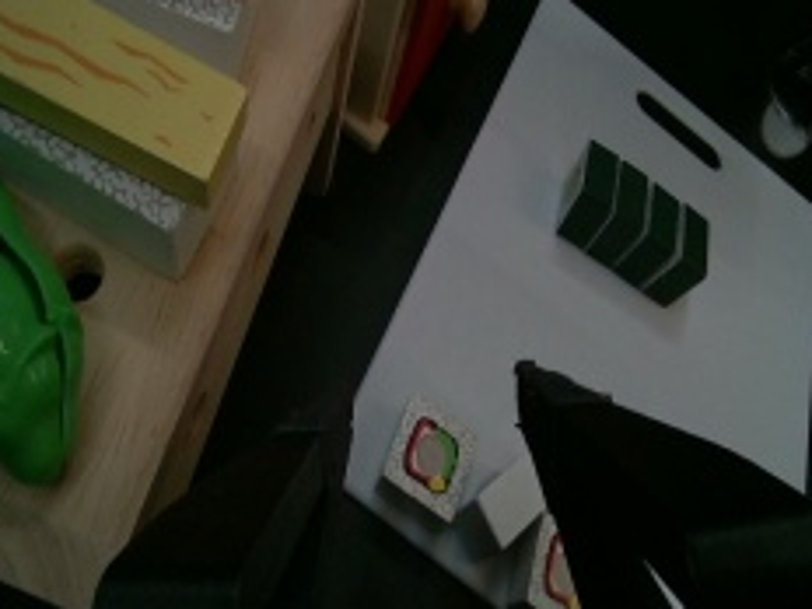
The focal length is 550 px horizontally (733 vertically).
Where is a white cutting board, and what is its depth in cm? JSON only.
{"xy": [495, 288], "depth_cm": 33.0}
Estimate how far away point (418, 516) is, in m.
0.273
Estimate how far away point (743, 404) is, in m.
0.359
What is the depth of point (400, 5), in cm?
27.4
